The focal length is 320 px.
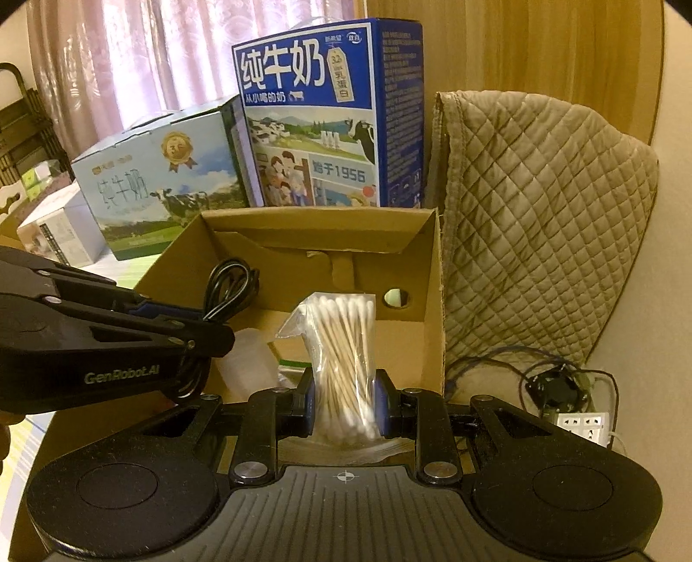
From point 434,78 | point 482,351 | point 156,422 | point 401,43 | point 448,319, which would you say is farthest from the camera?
point 482,351

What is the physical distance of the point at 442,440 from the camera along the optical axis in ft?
0.222

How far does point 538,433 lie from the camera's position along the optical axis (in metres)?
0.067

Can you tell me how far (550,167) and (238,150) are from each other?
1.395 ft

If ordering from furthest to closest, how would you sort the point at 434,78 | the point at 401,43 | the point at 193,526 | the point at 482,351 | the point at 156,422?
1. the point at 482,351
2. the point at 434,78
3. the point at 401,43
4. the point at 156,422
5. the point at 193,526

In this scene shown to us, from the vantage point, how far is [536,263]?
464mm

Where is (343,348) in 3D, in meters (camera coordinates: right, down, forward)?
(-0.001, 0.021, 0.139)

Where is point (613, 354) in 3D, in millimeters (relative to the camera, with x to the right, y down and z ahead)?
(555, 115, 494)

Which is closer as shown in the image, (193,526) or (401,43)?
(193,526)

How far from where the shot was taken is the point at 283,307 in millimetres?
340

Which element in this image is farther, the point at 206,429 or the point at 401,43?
the point at 401,43

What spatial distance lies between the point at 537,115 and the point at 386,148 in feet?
0.792

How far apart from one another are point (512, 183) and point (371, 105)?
0.242 metres

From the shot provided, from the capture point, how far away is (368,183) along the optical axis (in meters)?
0.330

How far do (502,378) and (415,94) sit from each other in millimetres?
561

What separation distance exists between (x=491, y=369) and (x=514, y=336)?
0.095 metres

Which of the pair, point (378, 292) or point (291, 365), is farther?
point (378, 292)

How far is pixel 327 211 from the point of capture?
244 mm

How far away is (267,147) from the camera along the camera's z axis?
38.8 cm

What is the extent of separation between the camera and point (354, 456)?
0.120 metres

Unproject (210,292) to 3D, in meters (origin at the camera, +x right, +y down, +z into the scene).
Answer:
(-0.082, -0.004, 0.183)

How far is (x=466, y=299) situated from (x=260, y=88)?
439mm

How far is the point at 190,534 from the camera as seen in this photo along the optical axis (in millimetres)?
37
